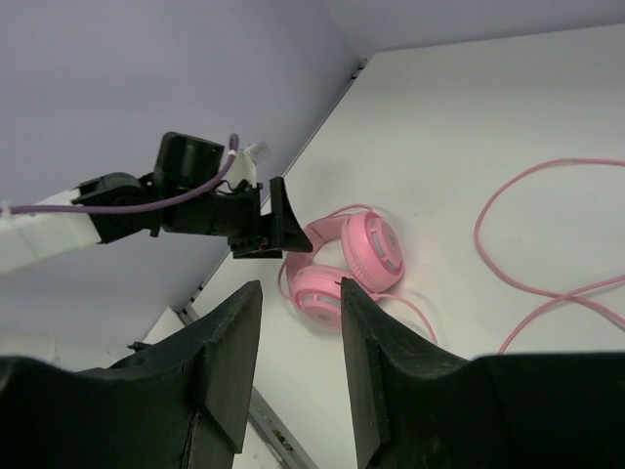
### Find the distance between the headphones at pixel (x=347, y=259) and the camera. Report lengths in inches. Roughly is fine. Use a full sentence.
The range from the camera to the headphones at pixel (x=347, y=259) is 18 inches.

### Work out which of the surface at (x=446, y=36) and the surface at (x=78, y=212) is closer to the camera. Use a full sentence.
Depth-wise, of the surface at (x=446, y=36) and the surface at (x=78, y=212), the nearer is the surface at (x=78, y=212).

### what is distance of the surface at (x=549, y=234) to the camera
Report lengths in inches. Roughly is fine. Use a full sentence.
The camera is separated from the surface at (x=549, y=234) by 17 inches.

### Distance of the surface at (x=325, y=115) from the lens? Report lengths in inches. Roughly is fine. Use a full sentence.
The distance from the camera to the surface at (x=325, y=115) is 36 inches.

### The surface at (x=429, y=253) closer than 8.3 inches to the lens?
No.

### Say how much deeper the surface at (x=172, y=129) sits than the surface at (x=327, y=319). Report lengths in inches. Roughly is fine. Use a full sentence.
The difference in camera distance, the surface at (x=172, y=129) minus the surface at (x=327, y=319), is 10 inches.

